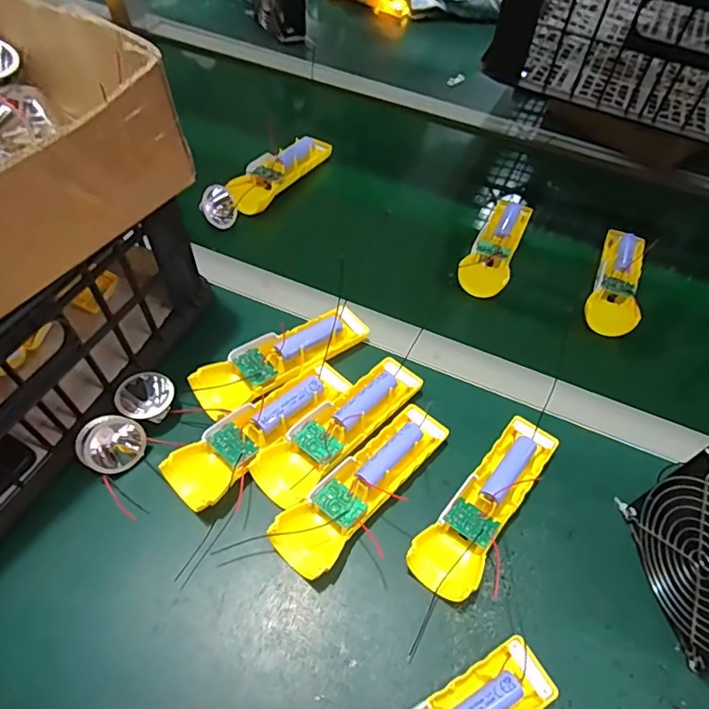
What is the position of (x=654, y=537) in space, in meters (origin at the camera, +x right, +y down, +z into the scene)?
(0.222, 0.136, 0.341)

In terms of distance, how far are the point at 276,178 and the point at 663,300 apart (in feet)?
1.945

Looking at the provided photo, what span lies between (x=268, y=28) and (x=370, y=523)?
33.15 inches

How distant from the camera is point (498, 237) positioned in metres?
0.564

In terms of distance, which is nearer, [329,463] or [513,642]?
[513,642]

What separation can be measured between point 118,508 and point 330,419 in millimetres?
176

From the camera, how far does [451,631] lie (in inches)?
12.77

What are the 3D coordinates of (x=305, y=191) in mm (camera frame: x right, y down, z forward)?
(-60, -201, 670)

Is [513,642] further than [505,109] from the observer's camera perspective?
No

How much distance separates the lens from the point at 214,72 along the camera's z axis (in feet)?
3.846

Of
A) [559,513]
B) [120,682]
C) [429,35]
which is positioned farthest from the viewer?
[429,35]

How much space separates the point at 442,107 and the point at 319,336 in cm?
50.2

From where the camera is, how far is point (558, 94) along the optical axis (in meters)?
0.617

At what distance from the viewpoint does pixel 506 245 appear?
0.565m

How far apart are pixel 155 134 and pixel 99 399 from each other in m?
0.214

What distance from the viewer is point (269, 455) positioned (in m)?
0.386

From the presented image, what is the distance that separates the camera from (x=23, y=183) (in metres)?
0.290

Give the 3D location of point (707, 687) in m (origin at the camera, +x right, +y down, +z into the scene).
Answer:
(0.242, 0.228, 0.301)

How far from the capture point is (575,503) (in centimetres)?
38.4

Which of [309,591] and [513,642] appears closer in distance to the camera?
[513,642]

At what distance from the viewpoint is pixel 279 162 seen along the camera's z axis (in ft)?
2.071

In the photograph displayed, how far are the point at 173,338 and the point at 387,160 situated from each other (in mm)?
907

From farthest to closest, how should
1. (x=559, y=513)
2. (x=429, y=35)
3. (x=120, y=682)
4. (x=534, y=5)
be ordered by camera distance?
(x=429, y=35)
(x=534, y=5)
(x=559, y=513)
(x=120, y=682)
